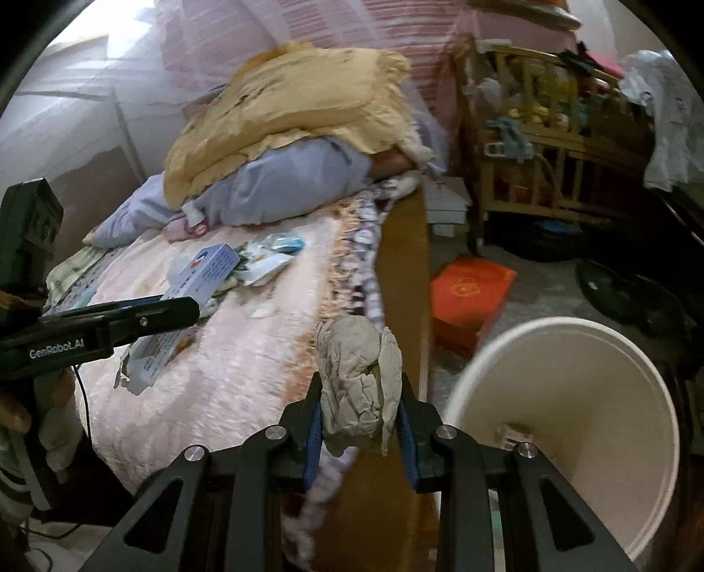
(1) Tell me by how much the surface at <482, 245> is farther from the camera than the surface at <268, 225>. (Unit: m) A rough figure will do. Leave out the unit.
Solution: 0.50
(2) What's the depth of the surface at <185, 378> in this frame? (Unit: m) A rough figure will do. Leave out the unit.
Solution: 0.26
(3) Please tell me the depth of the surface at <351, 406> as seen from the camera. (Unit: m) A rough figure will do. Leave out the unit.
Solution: 0.09
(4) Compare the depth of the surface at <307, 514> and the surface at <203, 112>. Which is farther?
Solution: surface at <203, 112>
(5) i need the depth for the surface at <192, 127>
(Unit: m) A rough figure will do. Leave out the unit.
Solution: 0.53
